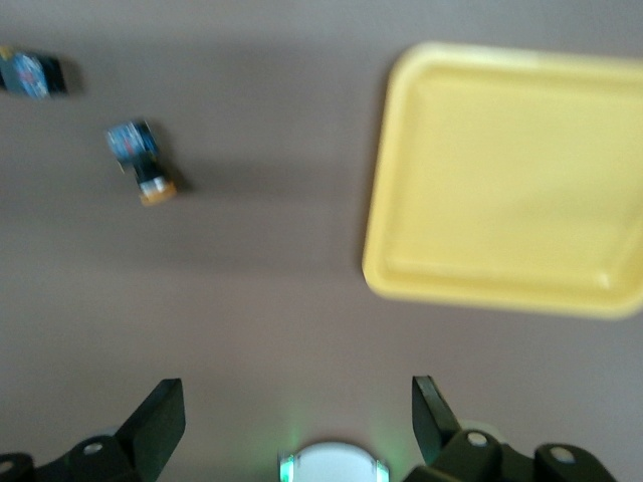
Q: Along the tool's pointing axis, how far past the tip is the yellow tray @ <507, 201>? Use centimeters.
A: 26.6 centimeters.
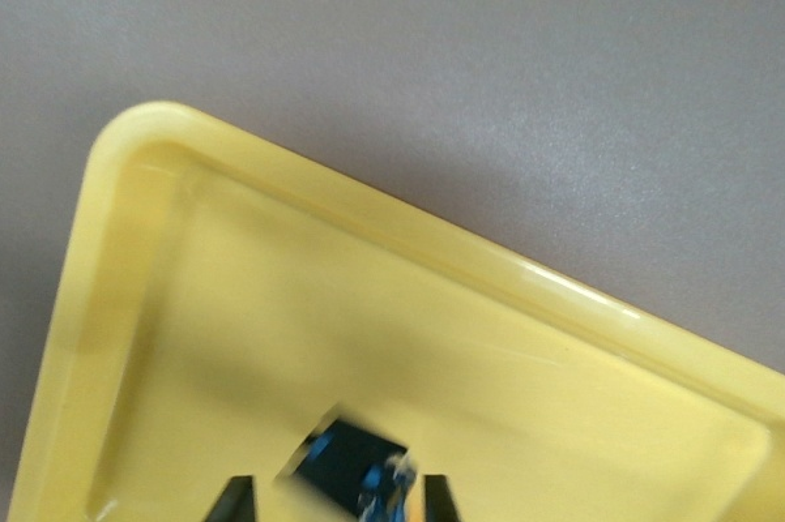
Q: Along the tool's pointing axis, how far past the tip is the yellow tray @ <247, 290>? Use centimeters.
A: 7.9 centimeters.
